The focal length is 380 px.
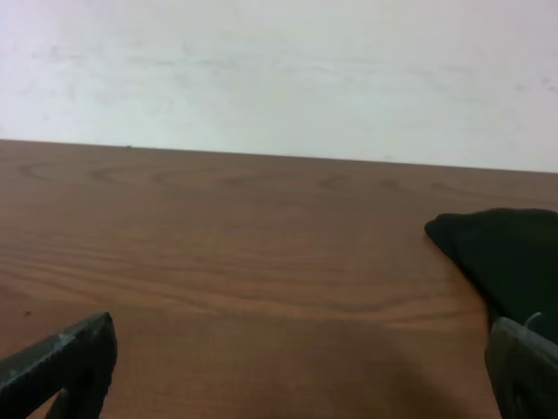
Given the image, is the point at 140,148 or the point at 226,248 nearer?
the point at 226,248

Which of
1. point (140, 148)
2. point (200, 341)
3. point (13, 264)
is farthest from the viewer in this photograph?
point (140, 148)

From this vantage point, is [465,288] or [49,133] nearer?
[465,288]

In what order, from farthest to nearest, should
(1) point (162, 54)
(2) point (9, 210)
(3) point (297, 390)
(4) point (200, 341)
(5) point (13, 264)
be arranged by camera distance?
1. (1) point (162, 54)
2. (2) point (9, 210)
3. (5) point (13, 264)
4. (4) point (200, 341)
5. (3) point (297, 390)

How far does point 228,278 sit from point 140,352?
10.1cm

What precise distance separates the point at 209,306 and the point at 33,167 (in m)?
0.416

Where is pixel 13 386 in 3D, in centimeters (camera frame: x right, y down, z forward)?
(-4.5, 3.0, 6.6)

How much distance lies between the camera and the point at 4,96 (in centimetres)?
63.3

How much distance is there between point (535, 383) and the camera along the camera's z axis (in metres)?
0.073

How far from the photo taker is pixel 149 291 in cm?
35.0

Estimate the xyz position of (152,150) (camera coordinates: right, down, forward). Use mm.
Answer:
(-207, -97, 635)

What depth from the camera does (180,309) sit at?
1.086ft

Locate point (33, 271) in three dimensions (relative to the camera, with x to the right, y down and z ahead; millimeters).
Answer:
(-235, 60, 374)

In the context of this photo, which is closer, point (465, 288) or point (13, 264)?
point (465, 288)

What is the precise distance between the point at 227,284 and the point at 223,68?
35.0 centimetres

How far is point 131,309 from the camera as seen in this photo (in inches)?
13.05

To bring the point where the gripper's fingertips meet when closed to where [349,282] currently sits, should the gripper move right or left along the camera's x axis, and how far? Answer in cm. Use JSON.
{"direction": "right", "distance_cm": 6.2}

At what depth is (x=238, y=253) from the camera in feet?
1.310

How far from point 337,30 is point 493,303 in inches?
15.74

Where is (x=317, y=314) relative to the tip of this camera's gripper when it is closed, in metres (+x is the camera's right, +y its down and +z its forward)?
(0.029, 0.056, 0.230)

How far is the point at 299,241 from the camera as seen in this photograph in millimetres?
418

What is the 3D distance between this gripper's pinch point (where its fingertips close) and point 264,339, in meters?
0.220

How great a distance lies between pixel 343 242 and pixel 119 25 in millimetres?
450

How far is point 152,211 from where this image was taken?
1.545 ft

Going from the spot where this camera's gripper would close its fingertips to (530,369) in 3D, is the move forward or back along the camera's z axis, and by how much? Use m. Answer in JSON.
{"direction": "back", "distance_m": 0.020}

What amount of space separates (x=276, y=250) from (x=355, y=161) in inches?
10.58

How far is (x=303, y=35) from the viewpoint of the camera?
528 mm
